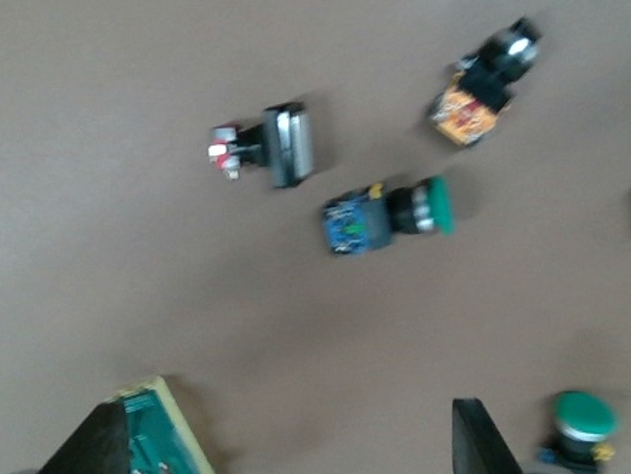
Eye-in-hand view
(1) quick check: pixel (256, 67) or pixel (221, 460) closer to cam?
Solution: pixel (256, 67)
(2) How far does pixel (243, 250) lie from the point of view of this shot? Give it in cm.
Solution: 39.3 centimetres
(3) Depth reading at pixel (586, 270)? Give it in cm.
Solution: 36.3 centimetres
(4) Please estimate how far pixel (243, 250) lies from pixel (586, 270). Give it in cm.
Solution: 23.2 centimetres
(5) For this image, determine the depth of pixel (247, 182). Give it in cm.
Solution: 37.5 centimetres
